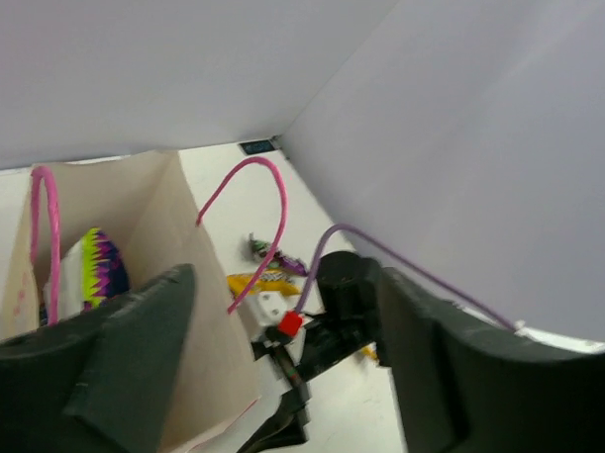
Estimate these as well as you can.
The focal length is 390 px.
Query: How far back from the lens is the point at (163, 288)?
1. 5 inches
2. 7 inches
Result: 1
Query: Checking: how far is the point at (207, 40) from my camera right now?
1. 31 inches
2. 46 inches
3. 21 inches
Result: 3
Query: Depth comparison between the point at (68, 229) and the point at (279, 158): which is farther?
1. the point at (279, 158)
2. the point at (68, 229)
Result: 1
Query: the depth at the point at (19, 20)?
1. 8 inches
2. 14 inches
3. 25 inches
4. 44 inches
Result: 2
